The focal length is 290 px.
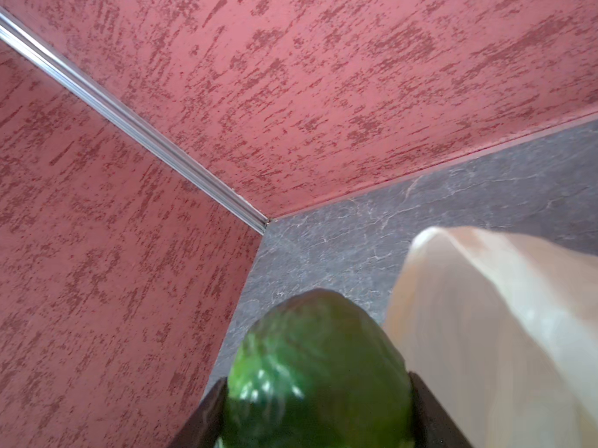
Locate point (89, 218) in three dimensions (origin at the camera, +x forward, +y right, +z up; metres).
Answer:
(0.600, -0.413, 0.011)

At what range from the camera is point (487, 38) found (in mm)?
343

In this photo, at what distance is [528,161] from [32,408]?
84.0 cm

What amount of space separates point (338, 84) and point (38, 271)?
23.42 inches

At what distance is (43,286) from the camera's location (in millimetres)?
536

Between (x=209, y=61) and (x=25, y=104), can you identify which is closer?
(x=209, y=61)

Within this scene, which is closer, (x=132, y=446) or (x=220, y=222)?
(x=132, y=446)

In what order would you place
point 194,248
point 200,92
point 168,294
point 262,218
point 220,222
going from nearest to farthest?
point 200,92 → point 168,294 → point 194,248 → point 220,222 → point 262,218

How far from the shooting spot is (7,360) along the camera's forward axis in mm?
490

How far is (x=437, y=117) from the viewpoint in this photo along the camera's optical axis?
17.64 inches

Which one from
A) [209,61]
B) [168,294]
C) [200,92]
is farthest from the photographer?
[168,294]

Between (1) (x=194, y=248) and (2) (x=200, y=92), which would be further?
(1) (x=194, y=248)

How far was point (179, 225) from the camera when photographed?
2.361ft

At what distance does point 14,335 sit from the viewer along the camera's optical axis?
500mm

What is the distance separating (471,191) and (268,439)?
1.487ft

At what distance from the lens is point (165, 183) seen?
71.7 centimetres

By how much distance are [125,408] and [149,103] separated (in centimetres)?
57.1

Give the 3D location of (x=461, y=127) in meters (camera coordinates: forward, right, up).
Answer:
(0.449, 0.256, 0.141)

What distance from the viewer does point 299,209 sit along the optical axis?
744 millimetres

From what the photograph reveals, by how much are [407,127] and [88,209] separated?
62.1cm

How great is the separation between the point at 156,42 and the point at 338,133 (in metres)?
0.332

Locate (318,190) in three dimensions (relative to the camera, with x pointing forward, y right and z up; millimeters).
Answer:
(692, 48, 74)

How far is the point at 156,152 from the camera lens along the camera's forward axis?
2.309 ft
